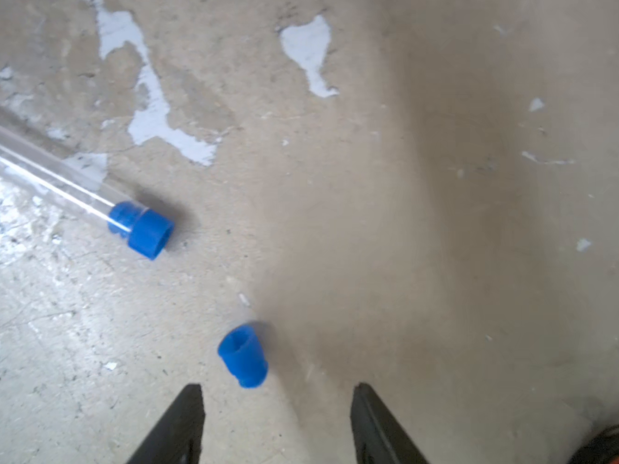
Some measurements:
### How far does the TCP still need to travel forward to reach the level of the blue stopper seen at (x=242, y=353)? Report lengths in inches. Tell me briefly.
The axial distance from the jaws to the blue stopper seen at (x=242, y=353) is 1.1 inches.

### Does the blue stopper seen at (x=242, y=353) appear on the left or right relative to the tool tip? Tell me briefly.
Relative to the end effector, the blue stopper seen at (x=242, y=353) falls on the left.

